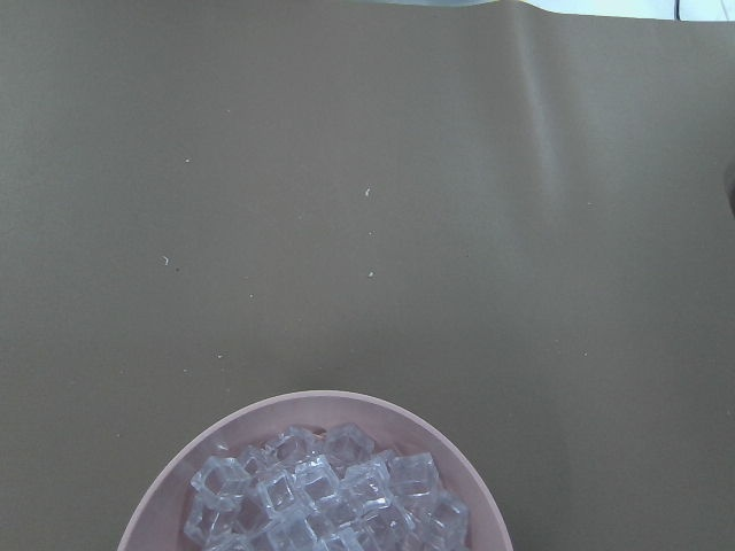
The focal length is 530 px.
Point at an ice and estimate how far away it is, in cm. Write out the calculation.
Location: (348, 447)
Opposite edges: (327, 456), (365, 435)
Apparent span = √((365 − 327)² + (456 − 435)²) = 43 px
True span ≈ 2.6 cm
Depth = focal length × true span / apparent span = 530 × 2.6 / 43 = 32.0 cm
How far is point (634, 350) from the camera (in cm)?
41.7
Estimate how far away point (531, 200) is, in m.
0.45
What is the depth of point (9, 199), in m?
0.40
